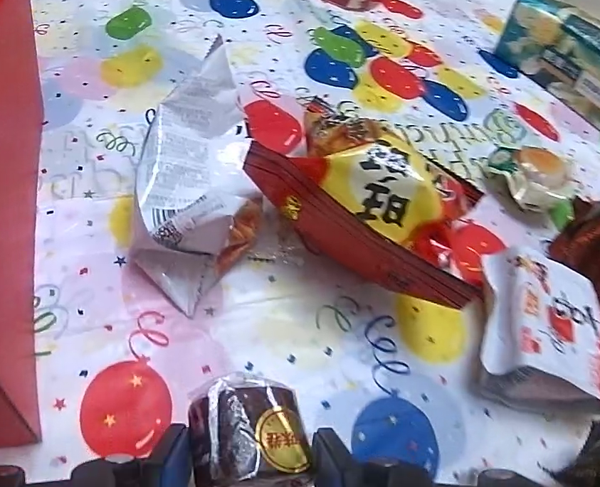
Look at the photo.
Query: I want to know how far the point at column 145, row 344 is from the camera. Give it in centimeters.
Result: around 20.5 cm
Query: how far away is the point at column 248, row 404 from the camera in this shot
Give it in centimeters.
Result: around 13.8 cm
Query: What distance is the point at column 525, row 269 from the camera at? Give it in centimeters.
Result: around 23.3 cm
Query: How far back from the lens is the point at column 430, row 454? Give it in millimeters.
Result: around 199 mm
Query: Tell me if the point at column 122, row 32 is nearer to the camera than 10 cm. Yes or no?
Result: no
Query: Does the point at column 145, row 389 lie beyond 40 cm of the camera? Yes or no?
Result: no
